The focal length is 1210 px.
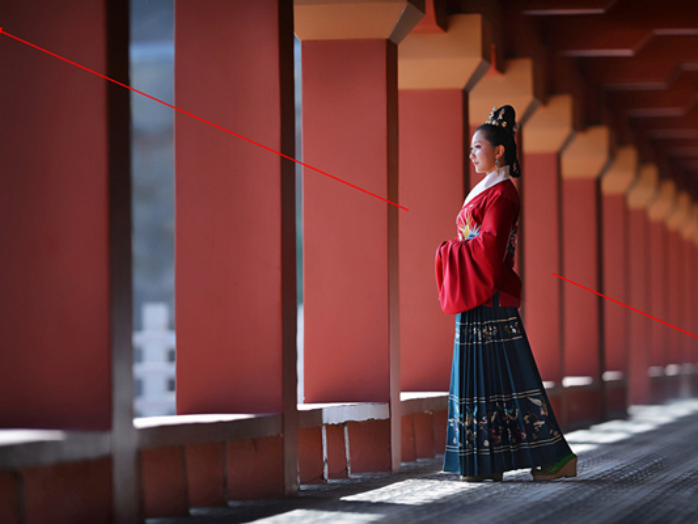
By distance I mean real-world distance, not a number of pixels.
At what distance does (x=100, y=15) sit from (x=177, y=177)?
145 centimetres

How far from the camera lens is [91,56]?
14.7 feet

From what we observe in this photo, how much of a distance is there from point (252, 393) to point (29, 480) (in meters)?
1.77

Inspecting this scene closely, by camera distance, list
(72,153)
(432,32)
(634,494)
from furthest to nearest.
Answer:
1. (432,32)
2. (634,494)
3. (72,153)

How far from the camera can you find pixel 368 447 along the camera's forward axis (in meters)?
6.78

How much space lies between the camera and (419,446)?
7.71 meters

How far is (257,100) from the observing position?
5.77m

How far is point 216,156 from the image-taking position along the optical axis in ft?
19.0

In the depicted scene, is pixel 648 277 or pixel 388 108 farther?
pixel 648 277

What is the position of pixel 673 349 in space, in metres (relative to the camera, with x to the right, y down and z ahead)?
(6.06, 1.62, 22.59)

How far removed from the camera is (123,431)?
14.6 feet

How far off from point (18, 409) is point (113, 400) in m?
0.39

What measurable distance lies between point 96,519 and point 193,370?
1461 mm

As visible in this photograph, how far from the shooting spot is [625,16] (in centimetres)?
1081

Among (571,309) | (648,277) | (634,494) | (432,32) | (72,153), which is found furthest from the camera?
(648,277)

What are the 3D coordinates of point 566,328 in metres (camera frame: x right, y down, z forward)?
(2.43, 0.74, 13.52)

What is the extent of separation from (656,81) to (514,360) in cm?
728

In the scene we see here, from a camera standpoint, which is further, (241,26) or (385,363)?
(385,363)

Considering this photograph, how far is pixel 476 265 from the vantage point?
19.5ft

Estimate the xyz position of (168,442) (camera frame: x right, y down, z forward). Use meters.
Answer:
(-0.71, 0.71, 4.77)

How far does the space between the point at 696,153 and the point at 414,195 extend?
1164cm

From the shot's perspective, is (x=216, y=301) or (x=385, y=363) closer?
(x=216, y=301)

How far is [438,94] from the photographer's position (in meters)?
8.82
